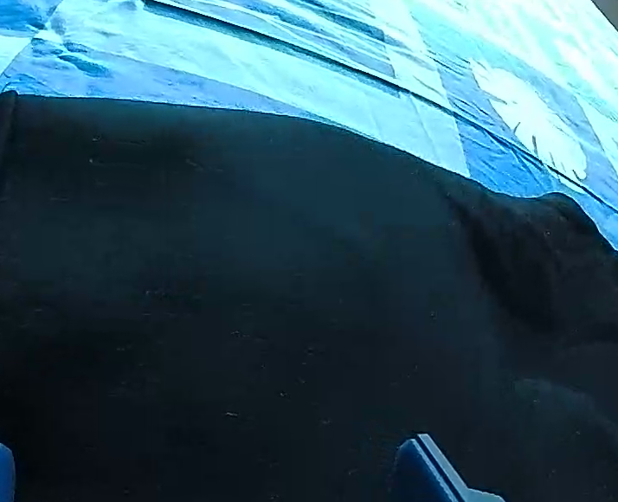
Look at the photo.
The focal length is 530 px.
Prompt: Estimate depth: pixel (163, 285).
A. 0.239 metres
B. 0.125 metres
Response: B

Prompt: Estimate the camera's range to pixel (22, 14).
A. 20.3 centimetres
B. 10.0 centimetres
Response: A

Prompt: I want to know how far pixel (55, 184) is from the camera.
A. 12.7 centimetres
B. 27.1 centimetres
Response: A

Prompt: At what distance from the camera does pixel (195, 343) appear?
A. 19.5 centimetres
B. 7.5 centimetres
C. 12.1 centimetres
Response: C

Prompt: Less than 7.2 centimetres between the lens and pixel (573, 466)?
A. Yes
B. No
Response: B

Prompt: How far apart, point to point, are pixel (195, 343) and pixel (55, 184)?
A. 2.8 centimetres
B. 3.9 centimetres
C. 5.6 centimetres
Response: C

